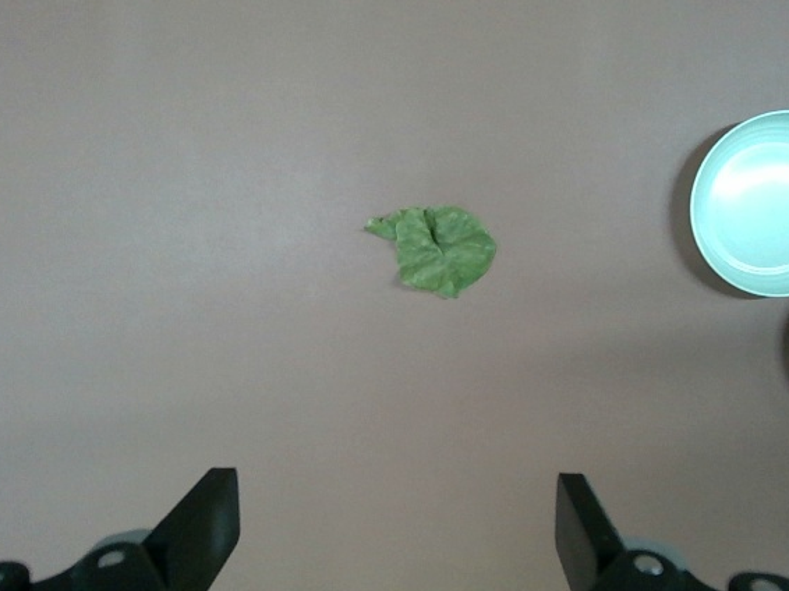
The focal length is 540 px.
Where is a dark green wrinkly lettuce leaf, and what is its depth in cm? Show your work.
Position in the image: (445, 247)
Edges: (410, 207), (466, 286)
Size in pixels = √((466 − 410)² + (286 − 207)²) = 97 px
Actual size ≈ 10.8 cm
Depth = focal length × actual size / size in pixels = 540 × 10.8 / 97 = 60.1 cm
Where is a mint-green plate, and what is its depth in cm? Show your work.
Position in the image: (782, 195)
Edges: (782, 110), (782, 296)
Size in pixels = 296 − 110 = 186 px
Actual size ≈ 20.0 cm
Depth = focal length × actual size / size in pixels = 540 × 20.0 / 186 = 58.1 cm
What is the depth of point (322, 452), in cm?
64.8
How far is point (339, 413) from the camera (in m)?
0.642
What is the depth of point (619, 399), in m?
0.628
